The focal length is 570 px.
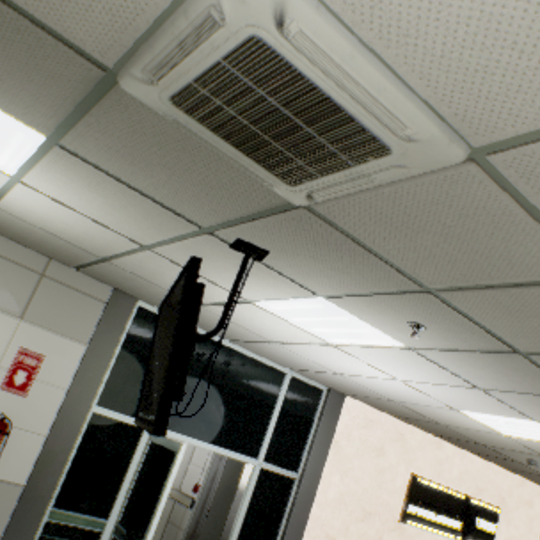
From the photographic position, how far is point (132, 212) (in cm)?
380

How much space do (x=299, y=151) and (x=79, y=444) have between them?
194 inches

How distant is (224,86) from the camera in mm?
2028

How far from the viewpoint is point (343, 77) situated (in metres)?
1.77

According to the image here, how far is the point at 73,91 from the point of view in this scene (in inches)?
101

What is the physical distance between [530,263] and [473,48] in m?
1.31

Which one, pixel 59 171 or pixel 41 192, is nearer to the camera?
pixel 59 171

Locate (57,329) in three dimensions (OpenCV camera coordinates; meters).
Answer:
(-2.18, 0.63, 6.02)

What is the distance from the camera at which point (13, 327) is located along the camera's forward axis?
5795mm

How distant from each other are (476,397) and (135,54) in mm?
4546

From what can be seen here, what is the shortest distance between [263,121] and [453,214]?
890 mm

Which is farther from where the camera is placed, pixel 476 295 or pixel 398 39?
pixel 476 295

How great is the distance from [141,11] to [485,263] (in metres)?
1.84

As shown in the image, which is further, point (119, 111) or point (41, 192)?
point (41, 192)

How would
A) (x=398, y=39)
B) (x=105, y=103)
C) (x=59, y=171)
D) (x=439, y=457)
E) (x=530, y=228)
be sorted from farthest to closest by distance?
1. (x=439, y=457)
2. (x=59, y=171)
3. (x=105, y=103)
4. (x=530, y=228)
5. (x=398, y=39)

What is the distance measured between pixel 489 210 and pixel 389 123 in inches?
25.8

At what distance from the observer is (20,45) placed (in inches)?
93.6

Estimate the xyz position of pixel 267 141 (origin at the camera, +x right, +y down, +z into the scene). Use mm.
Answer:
(-3, -499, 2263)

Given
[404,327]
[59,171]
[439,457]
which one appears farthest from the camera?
[439,457]

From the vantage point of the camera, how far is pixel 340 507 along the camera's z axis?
780cm

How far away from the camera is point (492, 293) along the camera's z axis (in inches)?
118

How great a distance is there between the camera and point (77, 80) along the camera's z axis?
2476 millimetres

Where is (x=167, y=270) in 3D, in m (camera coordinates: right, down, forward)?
(-0.85, 0.02, 4.89)
